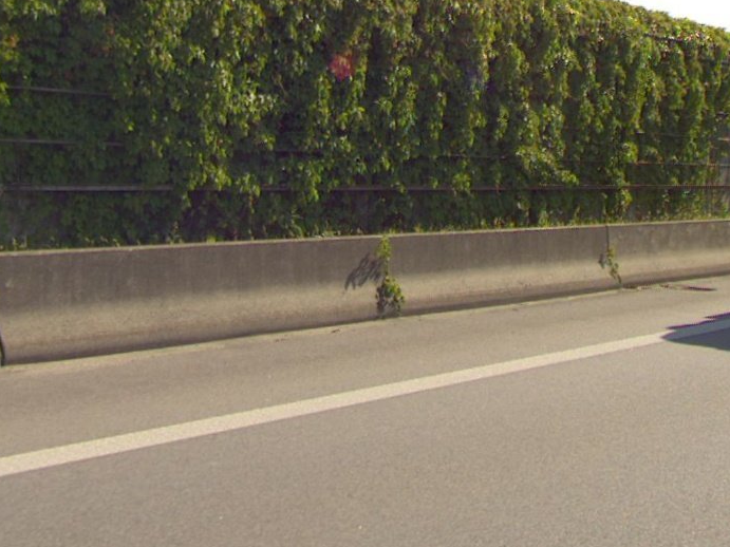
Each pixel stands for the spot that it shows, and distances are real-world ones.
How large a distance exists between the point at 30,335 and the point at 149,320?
4.09 ft

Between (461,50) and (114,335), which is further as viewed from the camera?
(461,50)

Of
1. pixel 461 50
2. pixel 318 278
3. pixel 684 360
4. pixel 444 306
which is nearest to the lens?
pixel 684 360

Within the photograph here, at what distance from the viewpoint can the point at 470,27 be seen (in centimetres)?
1591

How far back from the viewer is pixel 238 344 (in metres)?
9.64

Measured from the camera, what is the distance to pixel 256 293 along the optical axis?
10469 millimetres

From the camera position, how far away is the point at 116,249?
1129 centimetres

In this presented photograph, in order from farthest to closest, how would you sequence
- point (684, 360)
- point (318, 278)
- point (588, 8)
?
point (588, 8)
point (318, 278)
point (684, 360)

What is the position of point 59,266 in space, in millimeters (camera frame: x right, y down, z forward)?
(-2609, -40, 8723)

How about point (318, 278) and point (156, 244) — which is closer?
point (156, 244)

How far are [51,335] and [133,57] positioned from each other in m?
3.55

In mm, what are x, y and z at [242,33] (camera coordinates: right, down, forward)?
(-1417, -2668, 11925)

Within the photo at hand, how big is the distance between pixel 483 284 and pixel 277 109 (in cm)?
324

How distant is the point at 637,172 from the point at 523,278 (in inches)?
282

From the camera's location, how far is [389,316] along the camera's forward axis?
38.7 ft

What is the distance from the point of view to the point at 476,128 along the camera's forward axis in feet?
52.6

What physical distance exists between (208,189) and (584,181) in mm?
8570

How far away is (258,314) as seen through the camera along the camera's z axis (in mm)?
10317

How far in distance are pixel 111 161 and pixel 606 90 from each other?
1029 cm

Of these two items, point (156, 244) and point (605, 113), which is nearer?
point (156, 244)

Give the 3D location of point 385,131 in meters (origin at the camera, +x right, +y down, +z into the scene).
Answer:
(0.25, -1.86, 14.42)

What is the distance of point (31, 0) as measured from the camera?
9.81m

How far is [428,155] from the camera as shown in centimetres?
1544
